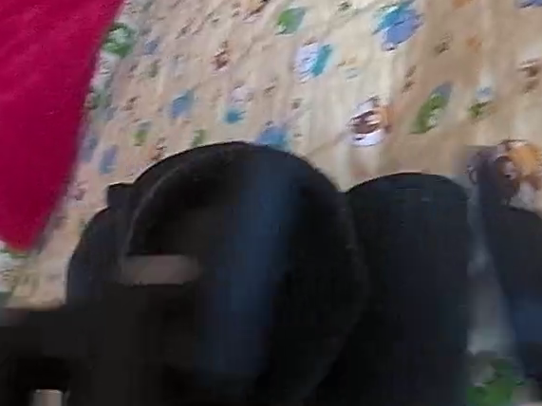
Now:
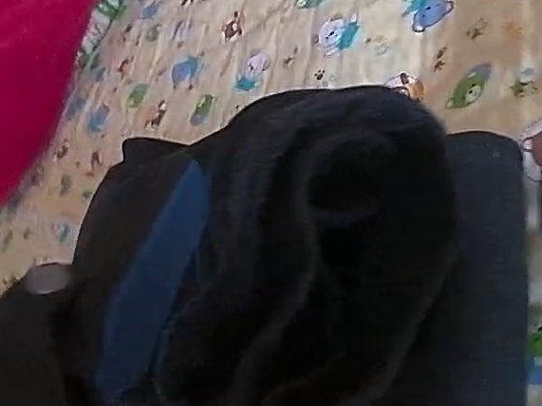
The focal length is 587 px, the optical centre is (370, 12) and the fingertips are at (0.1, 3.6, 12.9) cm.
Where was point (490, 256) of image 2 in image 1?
[419, 303]
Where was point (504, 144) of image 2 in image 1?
[438, 185]
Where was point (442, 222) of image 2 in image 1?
[341, 262]
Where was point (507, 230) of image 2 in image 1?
[438, 275]
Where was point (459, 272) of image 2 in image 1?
[381, 319]
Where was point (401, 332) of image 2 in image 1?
[305, 378]
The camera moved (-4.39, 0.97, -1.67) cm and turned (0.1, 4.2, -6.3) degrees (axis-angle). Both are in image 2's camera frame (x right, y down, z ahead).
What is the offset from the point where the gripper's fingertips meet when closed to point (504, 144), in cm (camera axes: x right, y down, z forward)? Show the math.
Match in image 1: (438, 185)
Lens distortion: small
Corrected for the turn = (438, 185) rotated by (-0.1, -4.2, 6.3) degrees = (375, 189)
Parallax in x = 375 - 504 = -129 px
Pixels from centre = 375 - 370 = 5 px
Depth = (focal length * move right - pixels from centre * move ahead) / parallax = (587 * (-4.39) - 5 * (-1.67)) / (-129) = (-2576.93 - (-8.35)) / (-129) = -2568.58 / (-129) = 19.9 cm
Right of the camera: about 4.7 cm
Down from the camera: about 4.7 cm
Offset = (right, down, depth) - fingertips = (4.7, 4.7, 19.9) - (0.1, 3.6, 12.9) = (4.6, 1.1, 7.0) cm
Would closing now pinch that exact spot? no
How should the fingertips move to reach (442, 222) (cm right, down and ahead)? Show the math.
Match in image 1: (341, 262)
Lens distortion: noticeable, but triangulation still works here
Corrected for the turn = (341, 262) rotated by (-0.1, -4.2, 6.3) degrees = (270, 258)
Parallax in x = 270 - 442 = -172 px
Pixels from centre = 270 - 370 = -100 px
Depth = (focal length * move right - pixels from centre * move ahead) / parallax = (587 * (-4.39) - (-100) * (-1.67)) / (-172) = (-2576.93 - 167) / (-172) = -2743.93 / (-172) = 16.0 cm
Right of the camera: about 2.1 cm
Down from the camera: about 6.0 cm
Offset = (right, down, depth) - fingertips = (2.1, 6.0, 16.0) - (0.1, 3.6, 12.9) = (2.0, 2.4, 3.1) cm
Would closing now pinch that exact spot? no
